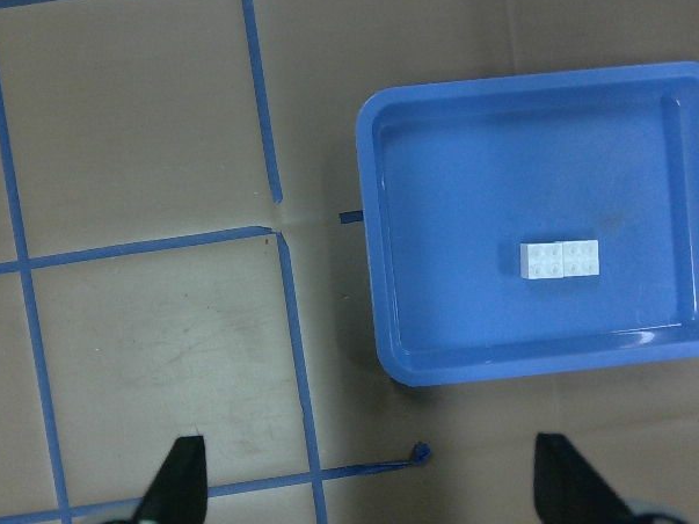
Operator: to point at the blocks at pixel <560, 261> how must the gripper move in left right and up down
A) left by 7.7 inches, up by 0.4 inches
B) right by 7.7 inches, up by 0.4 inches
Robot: B) right by 7.7 inches, up by 0.4 inches
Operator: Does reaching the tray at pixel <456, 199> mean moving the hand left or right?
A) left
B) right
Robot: B) right
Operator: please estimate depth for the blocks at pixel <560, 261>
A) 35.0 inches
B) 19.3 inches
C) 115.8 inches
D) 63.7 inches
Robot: B) 19.3 inches
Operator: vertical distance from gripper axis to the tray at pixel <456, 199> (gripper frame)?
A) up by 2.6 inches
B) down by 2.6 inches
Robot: A) up by 2.6 inches
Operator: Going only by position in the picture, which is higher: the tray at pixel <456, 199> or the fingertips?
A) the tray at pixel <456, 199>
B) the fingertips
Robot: A) the tray at pixel <456, 199>
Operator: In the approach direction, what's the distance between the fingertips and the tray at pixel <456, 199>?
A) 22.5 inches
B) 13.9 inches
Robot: B) 13.9 inches
